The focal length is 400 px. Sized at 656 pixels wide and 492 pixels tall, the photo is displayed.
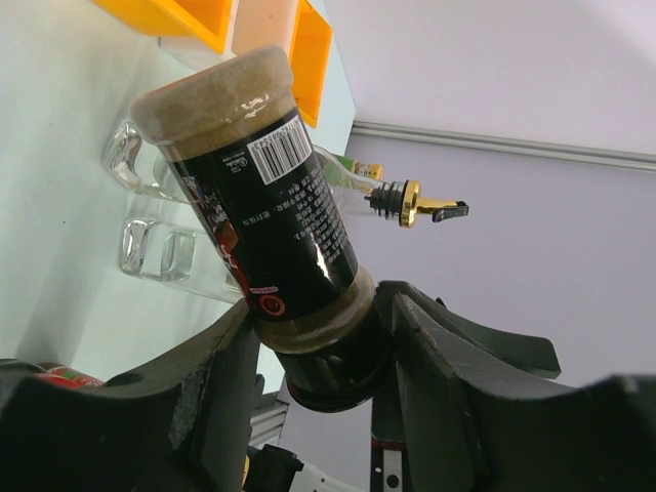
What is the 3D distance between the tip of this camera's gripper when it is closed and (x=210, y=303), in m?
0.434

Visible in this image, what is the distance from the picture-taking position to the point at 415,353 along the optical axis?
0.308ft

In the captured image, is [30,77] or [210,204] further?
[30,77]

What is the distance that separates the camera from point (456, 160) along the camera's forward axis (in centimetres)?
101.0

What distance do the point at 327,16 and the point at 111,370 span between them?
67.2 centimetres

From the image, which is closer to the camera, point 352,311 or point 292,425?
point 352,311

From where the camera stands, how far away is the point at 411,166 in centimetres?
103.4

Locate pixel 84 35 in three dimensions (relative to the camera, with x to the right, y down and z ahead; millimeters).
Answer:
(-188, -163, 302)

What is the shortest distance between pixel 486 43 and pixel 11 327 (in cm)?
77.7

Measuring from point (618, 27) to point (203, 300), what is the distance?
735mm

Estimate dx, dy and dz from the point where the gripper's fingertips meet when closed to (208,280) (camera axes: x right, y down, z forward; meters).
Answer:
(-0.110, 0.011, 0.216)

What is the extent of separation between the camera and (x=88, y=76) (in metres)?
0.311

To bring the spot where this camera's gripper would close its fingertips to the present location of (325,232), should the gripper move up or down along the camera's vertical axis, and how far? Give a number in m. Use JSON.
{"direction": "up", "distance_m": 0.022}

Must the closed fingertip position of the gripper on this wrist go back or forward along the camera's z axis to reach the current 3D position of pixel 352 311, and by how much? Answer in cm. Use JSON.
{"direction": "back", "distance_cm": 3.0}

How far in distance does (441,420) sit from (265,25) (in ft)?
1.573

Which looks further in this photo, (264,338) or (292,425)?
(292,425)

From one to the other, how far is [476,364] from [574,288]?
96.3 centimetres

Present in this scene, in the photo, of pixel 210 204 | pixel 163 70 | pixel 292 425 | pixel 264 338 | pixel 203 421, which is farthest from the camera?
pixel 292 425

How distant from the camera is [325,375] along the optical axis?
122 millimetres

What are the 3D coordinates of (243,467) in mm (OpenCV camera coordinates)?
(-23, 57, 103)

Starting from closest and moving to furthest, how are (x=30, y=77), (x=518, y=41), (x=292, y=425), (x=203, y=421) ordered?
(x=203, y=421), (x=30, y=77), (x=518, y=41), (x=292, y=425)

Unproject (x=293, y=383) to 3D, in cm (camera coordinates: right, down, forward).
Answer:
(-1.2, 4.4, 13.1)

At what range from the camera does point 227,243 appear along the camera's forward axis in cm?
10.6

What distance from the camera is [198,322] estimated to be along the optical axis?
529 mm

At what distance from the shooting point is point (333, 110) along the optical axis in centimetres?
85.7

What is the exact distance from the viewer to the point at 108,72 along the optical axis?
1.071 feet

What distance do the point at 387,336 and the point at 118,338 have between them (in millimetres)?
356
